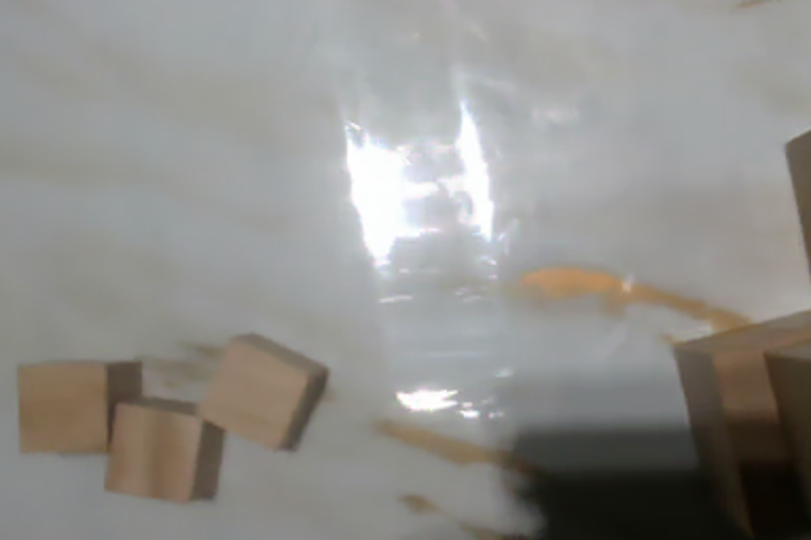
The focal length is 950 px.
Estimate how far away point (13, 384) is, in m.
0.349
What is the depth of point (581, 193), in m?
0.339
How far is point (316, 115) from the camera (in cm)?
33.9
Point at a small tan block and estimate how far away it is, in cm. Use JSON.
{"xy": [73, 390], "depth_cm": 31.8}
